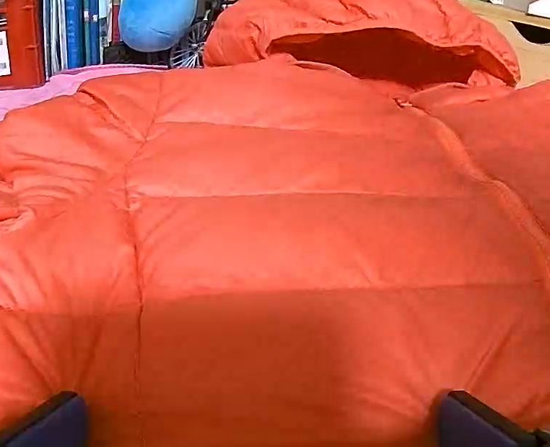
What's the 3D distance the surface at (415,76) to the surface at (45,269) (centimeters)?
The actual distance between the surface at (415,76) and the surface at (45,269) is close to 32.3 centimeters.
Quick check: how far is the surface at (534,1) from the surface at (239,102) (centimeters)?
A string stretched from the surface at (534,1) to the surface at (239,102) would measure 37.5 centimeters.
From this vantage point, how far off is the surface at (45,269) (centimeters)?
The z-distance from the camera to the surface at (45,269) is 15.8 centimeters.
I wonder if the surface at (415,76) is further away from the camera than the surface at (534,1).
No
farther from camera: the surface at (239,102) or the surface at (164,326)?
Given the surface at (239,102) and the surface at (164,326), the farther one from the lens is the surface at (239,102).
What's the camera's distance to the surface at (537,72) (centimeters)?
Looking through the camera, the surface at (537,72) is about 49.5 centimeters away.
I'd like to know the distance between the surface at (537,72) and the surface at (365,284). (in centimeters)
The Euclidean distance from the surface at (537,72) to the surface at (365,284) measures 44.3 centimeters.
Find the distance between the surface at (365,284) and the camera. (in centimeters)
The surface at (365,284) sits 16.8 centimeters from the camera.
